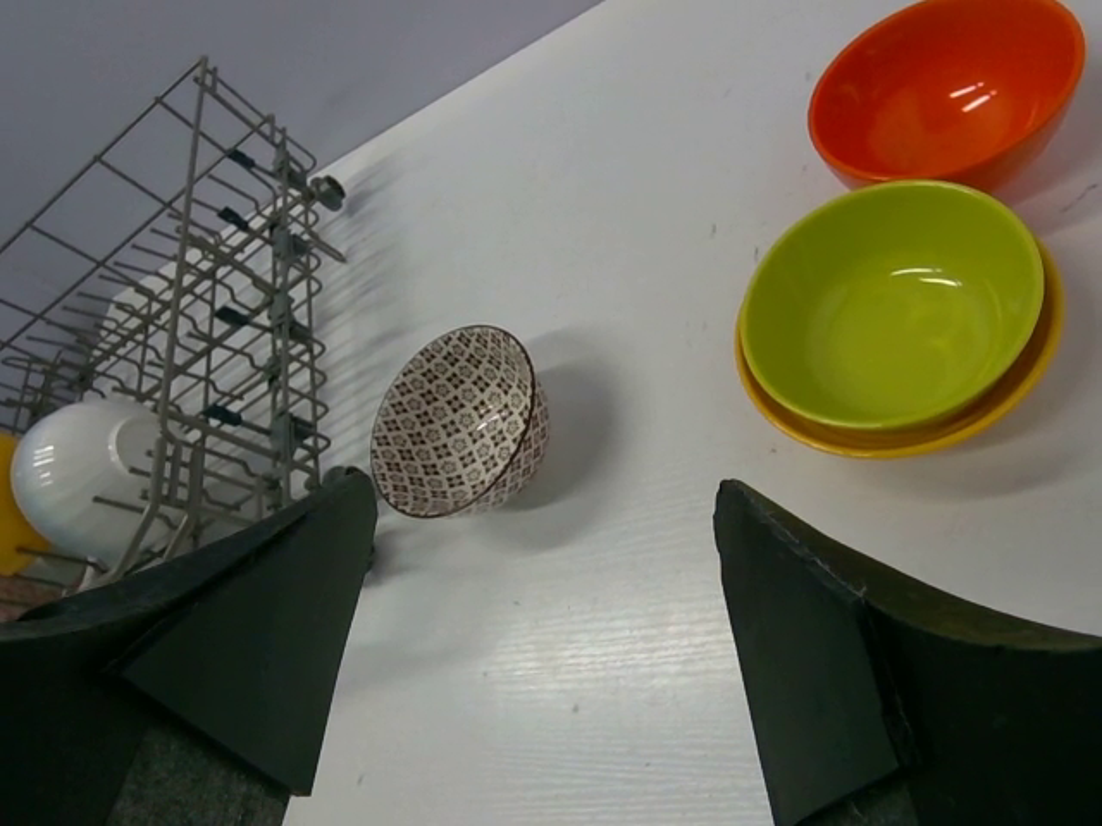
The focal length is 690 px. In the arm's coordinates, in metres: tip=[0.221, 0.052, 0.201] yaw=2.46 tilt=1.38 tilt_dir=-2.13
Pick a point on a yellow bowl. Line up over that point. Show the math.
Yellow bowl: pixel (1020, 379)
Spot straight below the gripper: (794, 630)
Offset right in the picture ≈ 0.106 m
Offset up in the picture ≈ 0.071 m
Picture right, in the arm's axes = (cos(yaw), sin(yaw)) = (cos(2.46), sin(2.46)) = (-0.777, 0.630)
Picture up, in the arm's axes = (-sin(yaw), cos(yaw)) = (-0.630, -0.777)
Move = offset right · picture right + offset up · picture up = 0.106 · (-0.777, 0.630) + 0.071 · (-0.630, -0.777) = (-0.127, 0.012) m
Goal = tip + move = (0.221, 0.052) + (-0.127, 0.012) = (0.094, 0.064) m
Length of the move = √((-0.127)² + 0.012²) = 0.128 m
Already lined up (within 0.02 m)? 0.128 ≥ 0.02, so no
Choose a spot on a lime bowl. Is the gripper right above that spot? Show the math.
Lime bowl: pixel (892, 305)
Spot straight below the gripper: (794, 630)
Offset right in the picture ≈ 0.070 m
Offset up in the picture ≈ 0.136 m
Picture right, in the arm's axes = (cos(yaw), sin(yaw)) = (cos(2.46), sin(2.46)) = (-0.777, 0.630)
Picture up, in the arm's axes = (-sin(yaw), cos(yaw)) = (-0.630, -0.777)
Move = offset right · picture right + offset up · picture up = 0.070 · (-0.777, 0.630) + 0.136 · (-0.630, -0.777) = (-0.140, -0.062) m
Goal = tip + move = (0.221, 0.052) + (-0.140, -0.062) = (0.081, -0.010) m
Length of the move = √((-0.140)² + (-0.062)²) = 0.153 m
Lined up (within 0.02 m)? 0.153 ≥ 0.02, so no
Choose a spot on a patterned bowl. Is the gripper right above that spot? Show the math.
Patterned bowl: pixel (460, 425)
Spot straight below the gripper: (794, 630)
Offset right in the picture ≈ -0.181 m
Offset up in the picture ≈ 0.134 m
Picture right, in the arm's axes = (cos(yaw), sin(yaw)) = (cos(2.46), sin(2.46)) = (-0.777, 0.630)
Picture up, in the arm's axes = (-sin(yaw), cos(yaw)) = (-0.630, -0.777)
Move = offset right · picture right + offset up · picture up = -0.181 · (-0.777, 0.630) + 0.134 · (-0.630, -0.777) = (0.056, -0.218) m
Goal = tip + move = (0.221, 0.052) + (0.056, -0.218) = (0.277, -0.166) m
Length of the move = √(0.056² + (-0.218)²) = 0.225 m
Lined up (within 0.02 m)? 0.225 ≥ 0.02, so no
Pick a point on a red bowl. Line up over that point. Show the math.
Red bowl: pixel (954, 90)
Spot straight below the gripper: (794, 630)
Offset right in the picture ≈ 0.121 m
Offset up in the picture ≈ 0.244 m
Picture right, in the arm's axes = (cos(yaw), sin(yaw)) = (cos(2.46), sin(2.46)) = (-0.777, 0.630)
Picture up, in the arm's axes = (-sin(yaw), cos(yaw)) = (-0.630, -0.777)
Move = offset right · picture right + offset up · picture up = 0.121 · (-0.777, 0.630) + 0.244 · (-0.630, -0.777) = (-0.248, -0.113) m
Goal = tip + move = (0.221, 0.052) + (-0.248, -0.113) = (-0.027, -0.061) m
Length of the move = √((-0.248)² + (-0.113)²) = 0.273 m
Already lined up (within 0.02 m)? 0.273 ≥ 0.02, so no
